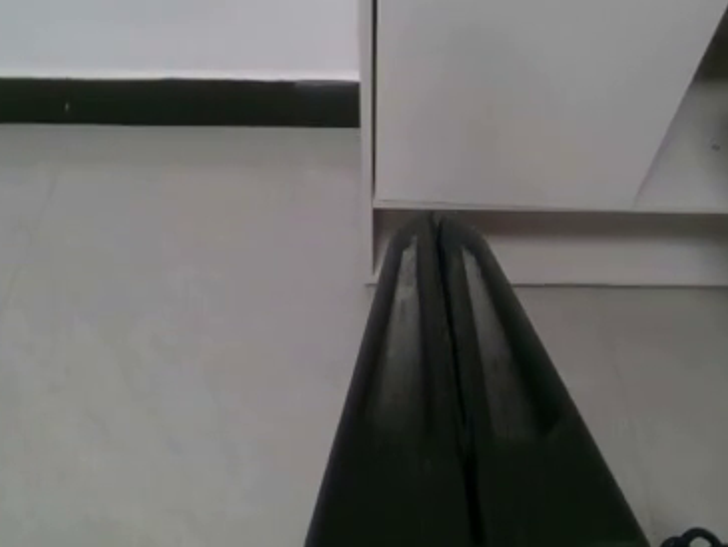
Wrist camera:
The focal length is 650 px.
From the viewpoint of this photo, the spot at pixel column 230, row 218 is 66.0 cm away.
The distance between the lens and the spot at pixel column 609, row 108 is 43.4 cm.
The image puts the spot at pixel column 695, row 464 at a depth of 52.3 cm.
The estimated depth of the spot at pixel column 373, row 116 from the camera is 44.7 cm.
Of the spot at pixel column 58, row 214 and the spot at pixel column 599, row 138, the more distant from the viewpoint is the spot at pixel column 58, row 214.
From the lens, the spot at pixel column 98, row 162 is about 69.8 cm away.
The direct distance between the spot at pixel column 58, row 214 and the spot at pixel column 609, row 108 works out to 52.8 cm.
